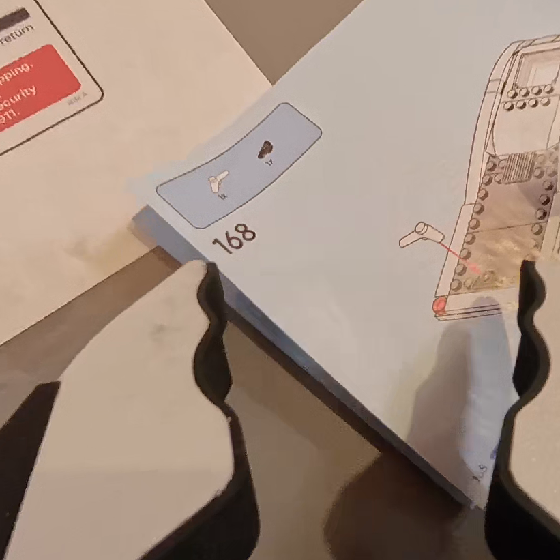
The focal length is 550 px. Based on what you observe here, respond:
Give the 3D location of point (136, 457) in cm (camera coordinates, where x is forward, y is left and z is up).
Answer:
(7.9, 1.9, -2.4)

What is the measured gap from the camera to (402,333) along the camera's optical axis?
0.511 feet

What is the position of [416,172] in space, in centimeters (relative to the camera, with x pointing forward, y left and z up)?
(16.9, -4.4, 3.4)

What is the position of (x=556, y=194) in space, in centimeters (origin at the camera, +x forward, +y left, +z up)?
(16.2, -8.8, 2.7)

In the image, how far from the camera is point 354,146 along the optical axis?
17.4 centimetres

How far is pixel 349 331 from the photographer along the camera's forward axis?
15.8 cm

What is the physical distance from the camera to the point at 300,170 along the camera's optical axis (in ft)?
0.567

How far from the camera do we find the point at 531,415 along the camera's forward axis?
7.5 cm

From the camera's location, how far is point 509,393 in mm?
147

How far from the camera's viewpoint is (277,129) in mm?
178

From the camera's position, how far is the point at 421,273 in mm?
160

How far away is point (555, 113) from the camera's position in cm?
17.0
